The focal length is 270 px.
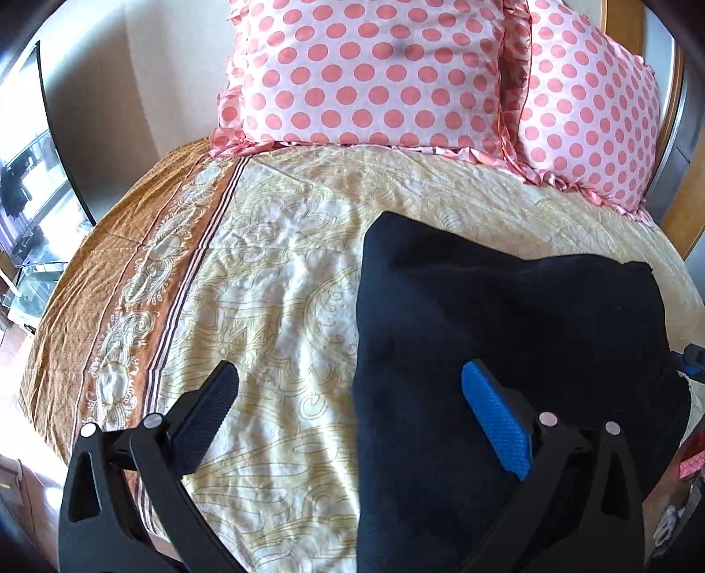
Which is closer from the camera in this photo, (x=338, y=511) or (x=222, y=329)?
(x=338, y=511)

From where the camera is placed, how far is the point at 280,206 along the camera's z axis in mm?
273

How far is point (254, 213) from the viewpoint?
0.877 ft

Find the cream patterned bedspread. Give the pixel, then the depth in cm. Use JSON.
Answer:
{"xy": [273, 308], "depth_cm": 19.5}

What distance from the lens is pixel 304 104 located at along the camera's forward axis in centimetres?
32.0

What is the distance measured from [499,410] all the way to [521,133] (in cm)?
48.9

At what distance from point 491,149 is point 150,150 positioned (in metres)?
0.765

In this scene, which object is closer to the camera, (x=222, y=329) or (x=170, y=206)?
(x=222, y=329)

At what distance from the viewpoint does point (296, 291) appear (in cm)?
20.3

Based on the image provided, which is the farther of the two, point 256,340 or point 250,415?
point 256,340

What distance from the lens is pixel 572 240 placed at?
10.24 inches

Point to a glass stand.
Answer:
(31, 273)

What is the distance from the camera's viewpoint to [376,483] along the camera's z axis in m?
0.098

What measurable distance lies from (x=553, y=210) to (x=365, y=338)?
0.348 metres

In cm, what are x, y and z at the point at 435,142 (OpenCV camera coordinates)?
(12.4, -21.8, 34.7)

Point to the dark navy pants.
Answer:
(506, 334)

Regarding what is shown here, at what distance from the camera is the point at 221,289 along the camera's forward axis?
0.206 meters

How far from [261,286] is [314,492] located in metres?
0.154

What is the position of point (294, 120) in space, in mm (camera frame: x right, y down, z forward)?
(-85, -249, 339)

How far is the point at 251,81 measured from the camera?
0.987 feet
